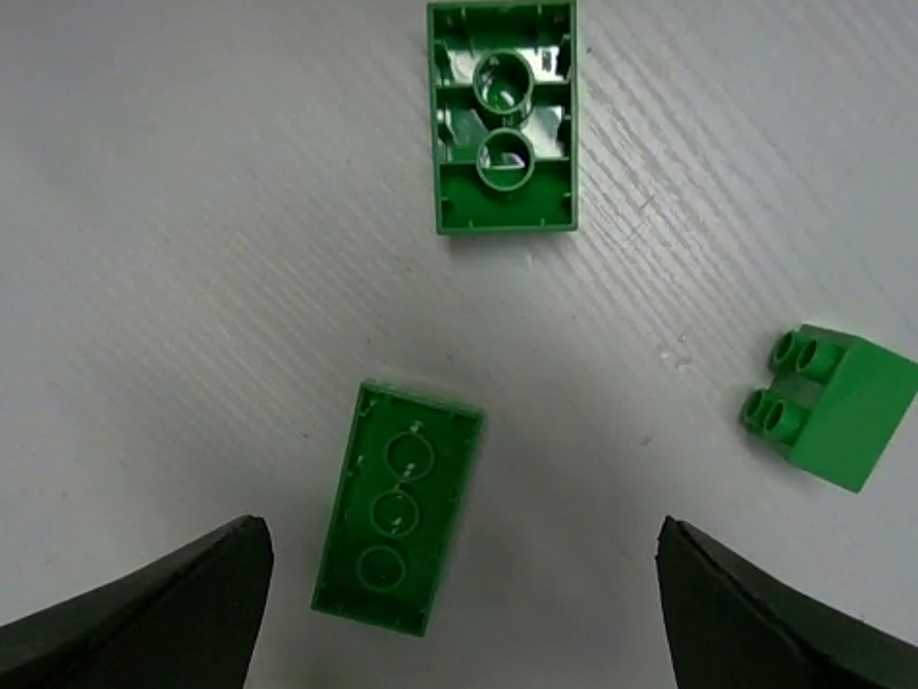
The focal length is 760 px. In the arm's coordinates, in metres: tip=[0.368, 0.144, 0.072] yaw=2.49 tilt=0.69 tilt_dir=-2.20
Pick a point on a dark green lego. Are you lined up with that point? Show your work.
Dark green lego: at (409, 440)
Spot straight below the gripper: (473, 477)
Gap right in the image ~ -0.017 m
Gap up in the image ~ 0.009 m
Image right, in the arm's axes = (cos(yaw), sin(yaw)) = (cos(2.49), sin(2.49)) = (-0.795, 0.606)
Image up, in the arm's axes = (-sin(yaw), cos(yaw)) = (-0.606, -0.795)
Move = gap right * image right + gap up * image up = -0.017 * (-0.795, 0.606) + 0.009 * (-0.606, -0.795) = (0.008, -0.017) m
Target = tip + move = (0.368, 0.144) + (0.008, -0.017) = (0.376, 0.127) m
Distance to move = sqrt(0.008**2 + (-0.017)**2) = 0.019 m
Lined up (within 0.02 m)? 0.019 < 0.02, so yes
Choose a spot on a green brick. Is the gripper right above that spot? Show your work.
Green brick: at (830, 412)
Spot straight below the gripper: (473, 477)
Gap right in the image ~ 0.081 m
Gap up in the image ~ 0.021 m
Image right, in the arm's axes = (cos(yaw), sin(yaw)) = (cos(2.49), sin(2.49)) = (-0.795, 0.606)
Image up, in the arm's axes = (-sin(yaw), cos(yaw)) = (-0.606, -0.795)
Move = gap right * image right + gap up * image up = 0.081 * (-0.795, 0.606) + 0.021 * (-0.606, -0.795) = (-0.077, 0.032) m
Target = tip + move = (0.368, 0.144) + (-0.077, 0.032) = (0.291, 0.176) m
Distance to move = sqrt((-0.077)**2 + 0.032**2) = 0.083 m
Lined up (within 0.02 m)? 0.083 >= 0.02, so no
